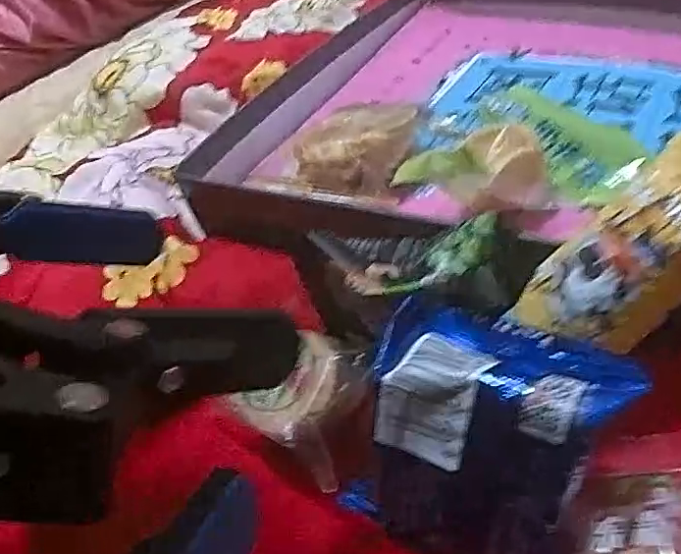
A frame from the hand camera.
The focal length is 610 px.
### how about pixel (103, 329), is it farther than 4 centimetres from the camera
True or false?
true

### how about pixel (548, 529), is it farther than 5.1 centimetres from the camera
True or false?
true

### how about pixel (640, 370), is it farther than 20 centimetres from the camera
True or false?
false

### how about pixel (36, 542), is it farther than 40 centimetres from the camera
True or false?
false

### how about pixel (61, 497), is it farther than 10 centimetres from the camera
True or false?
false

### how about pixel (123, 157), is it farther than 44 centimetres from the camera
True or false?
false

